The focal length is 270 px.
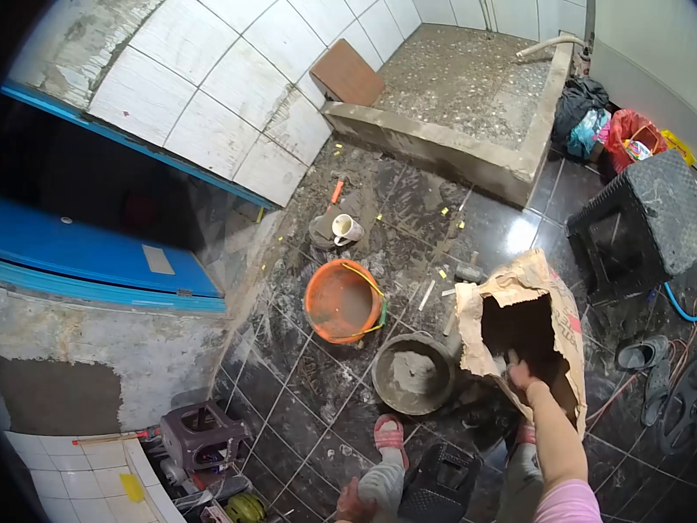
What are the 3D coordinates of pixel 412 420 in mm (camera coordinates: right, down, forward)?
(236, 615, 888)

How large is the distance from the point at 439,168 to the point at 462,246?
349mm

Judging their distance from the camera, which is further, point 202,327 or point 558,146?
point 202,327

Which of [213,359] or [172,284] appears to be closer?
[172,284]

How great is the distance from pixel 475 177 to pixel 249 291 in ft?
4.042

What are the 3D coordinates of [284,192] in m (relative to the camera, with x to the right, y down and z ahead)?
(-0.318, -0.341, 1.276)

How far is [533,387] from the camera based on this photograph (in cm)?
42.5

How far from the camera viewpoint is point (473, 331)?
412 mm

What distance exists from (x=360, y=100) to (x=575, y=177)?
1047 mm

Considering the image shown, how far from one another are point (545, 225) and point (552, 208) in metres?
0.077

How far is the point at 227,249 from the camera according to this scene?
1.582 meters

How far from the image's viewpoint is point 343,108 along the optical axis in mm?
1085

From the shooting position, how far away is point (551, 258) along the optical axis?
0.762m

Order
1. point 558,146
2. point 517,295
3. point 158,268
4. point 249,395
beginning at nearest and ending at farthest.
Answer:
point 517,295 → point 558,146 → point 158,268 → point 249,395

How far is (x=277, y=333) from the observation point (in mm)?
1298

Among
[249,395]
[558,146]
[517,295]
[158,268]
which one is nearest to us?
[517,295]

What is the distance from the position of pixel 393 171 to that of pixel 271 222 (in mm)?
668

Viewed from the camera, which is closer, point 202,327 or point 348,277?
point 348,277

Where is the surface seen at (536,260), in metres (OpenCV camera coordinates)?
(0.321, -0.003, 0.380)

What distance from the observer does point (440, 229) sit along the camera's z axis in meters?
0.989

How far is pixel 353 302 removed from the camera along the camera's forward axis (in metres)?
1.093

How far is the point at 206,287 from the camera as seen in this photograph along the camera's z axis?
55.40 inches

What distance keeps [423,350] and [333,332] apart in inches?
12.89
